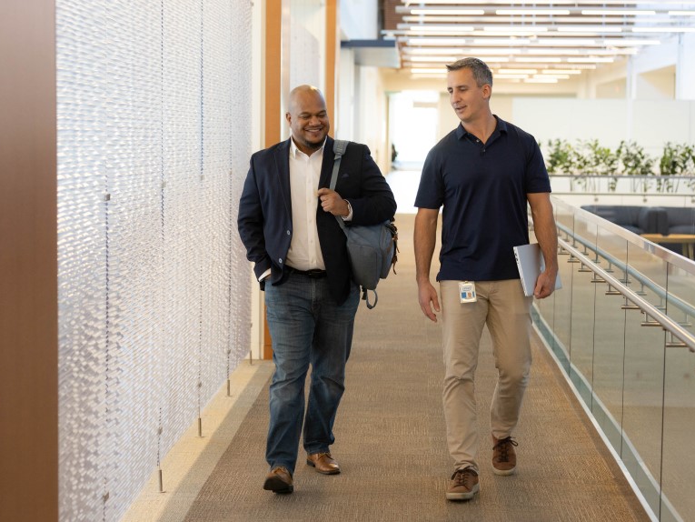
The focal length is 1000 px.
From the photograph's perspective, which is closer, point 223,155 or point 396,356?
point 223,155

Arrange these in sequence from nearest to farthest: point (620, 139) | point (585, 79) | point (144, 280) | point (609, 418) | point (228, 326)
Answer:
1. point (144, 280)
2. point (609, 418)
3. point (228, 326)
4. point (620, 139)
5. point (585, 79)

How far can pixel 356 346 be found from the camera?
24.9 ft

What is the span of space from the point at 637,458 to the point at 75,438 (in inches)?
89.0

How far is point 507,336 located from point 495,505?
0.69 m

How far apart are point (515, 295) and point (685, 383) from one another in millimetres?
936

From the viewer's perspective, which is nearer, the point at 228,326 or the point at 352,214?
the point at 352,214

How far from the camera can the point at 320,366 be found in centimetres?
426

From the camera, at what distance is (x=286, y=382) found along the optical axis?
161 inches

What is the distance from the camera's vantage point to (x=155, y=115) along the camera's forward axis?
3.85 meters

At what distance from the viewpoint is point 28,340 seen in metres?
2.32

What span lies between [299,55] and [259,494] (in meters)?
4.77

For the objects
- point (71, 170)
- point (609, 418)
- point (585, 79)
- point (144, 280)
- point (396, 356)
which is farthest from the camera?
point (585, 79)

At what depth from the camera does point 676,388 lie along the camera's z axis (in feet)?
11.1

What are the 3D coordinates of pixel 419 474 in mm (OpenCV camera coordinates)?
(322, 957, 4468)

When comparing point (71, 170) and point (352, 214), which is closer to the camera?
point (71, 170)

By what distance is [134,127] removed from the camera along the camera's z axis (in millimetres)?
3534

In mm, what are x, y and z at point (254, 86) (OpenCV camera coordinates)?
(-613, -1151, 6587)

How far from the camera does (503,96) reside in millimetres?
45053

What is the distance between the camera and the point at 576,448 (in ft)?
16.1

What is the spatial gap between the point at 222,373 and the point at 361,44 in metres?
13.8

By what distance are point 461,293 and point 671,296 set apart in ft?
2.83

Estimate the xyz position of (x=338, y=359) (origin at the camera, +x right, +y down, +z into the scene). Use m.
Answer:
(-0.04, 0.42, 4.24)
